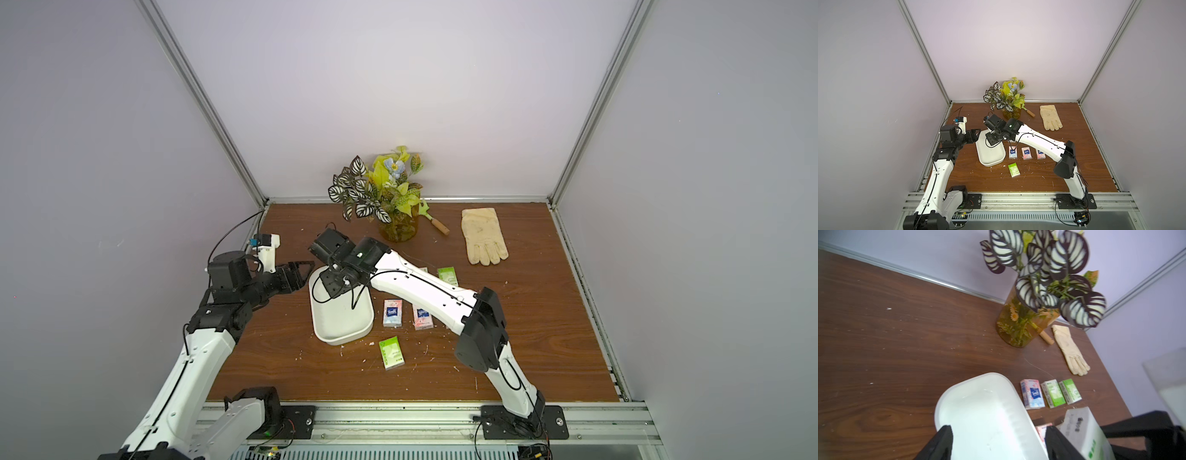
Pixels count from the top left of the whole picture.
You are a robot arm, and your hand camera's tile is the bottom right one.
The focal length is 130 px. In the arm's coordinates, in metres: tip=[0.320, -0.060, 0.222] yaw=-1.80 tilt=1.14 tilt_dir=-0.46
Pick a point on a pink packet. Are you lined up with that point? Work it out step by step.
Pink packet: pixel (1032, 393)
Spot straight below the gripper: (953, 443)
Gap right in the image ≈ 0.182 m
Gap up in the image ≈ 0.111 m
Image right, in the arm's axes = (cos(yaw), sin(yaw)) = (cos(-1.80), sin(-1.80)) = (-0.227, -0.974)
Image up, in the arm's axes = (-sin(yaw), cos(yaw)) = (0.974, -0.227)
Move = gap right × image right + gap up × image up = 0.182 × (-0.227, -0.974) + 0.111 × (0.974, -0.227) = (0.067, -0.202) m
Goal = tip + move = (0.320, -0.060) + (0.067, -0.202) = (0.387, -0.262) m
Distance to move = √(0.067² + (-0.202)²) = 0.213 m
Lined up (within 0.02 m)? 0.213 ≥ 0.02, so no
